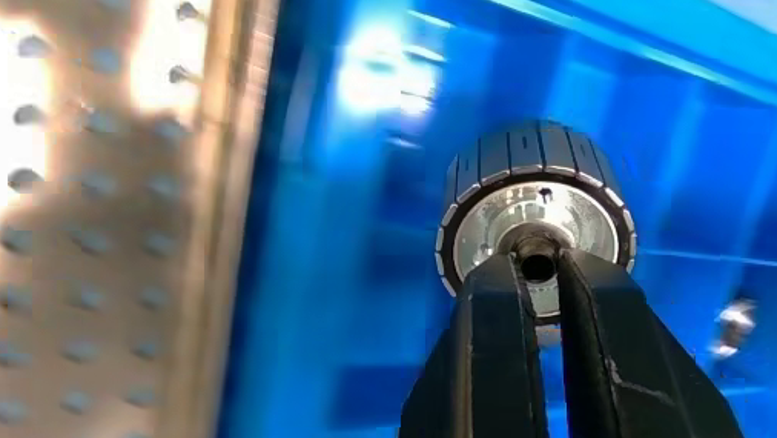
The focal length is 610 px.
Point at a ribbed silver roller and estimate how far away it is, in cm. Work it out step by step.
Position in the image: (533, 191)
Opposite edges: (445, 207), (634, 238)
Size in the image = sqrt((634 - 445)**2 + (238 - 207)**2) = 192 px
True size ~ 3.7 cm
Distance from the camera = focal length * true size / size in the image = 610 * 3.7 / 192 = 11.8 cm
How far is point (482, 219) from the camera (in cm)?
11.3
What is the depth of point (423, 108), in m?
0.171
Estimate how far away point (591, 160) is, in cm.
11.6
